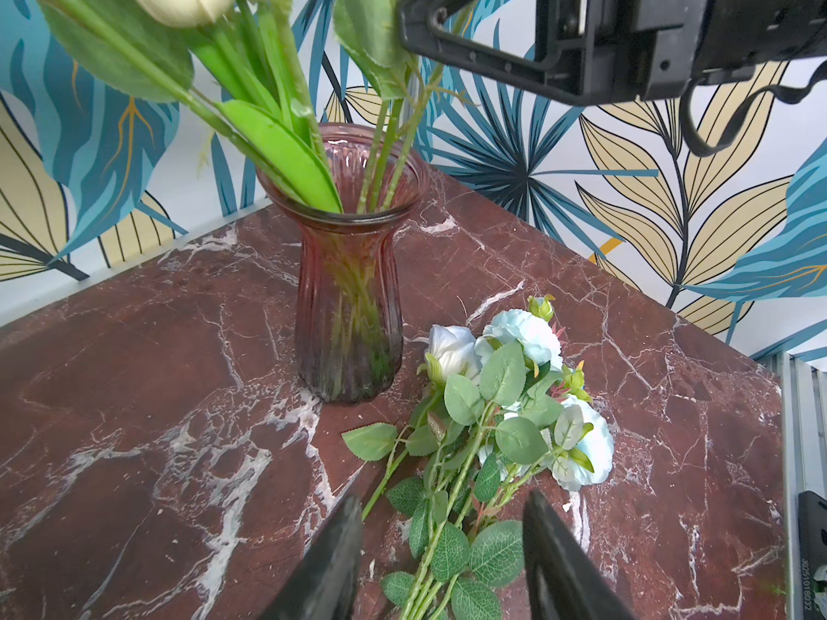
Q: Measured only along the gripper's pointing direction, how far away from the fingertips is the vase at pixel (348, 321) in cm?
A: 16.8
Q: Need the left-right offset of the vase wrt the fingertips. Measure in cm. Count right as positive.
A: -7.1
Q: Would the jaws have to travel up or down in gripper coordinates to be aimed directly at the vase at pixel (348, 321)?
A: down
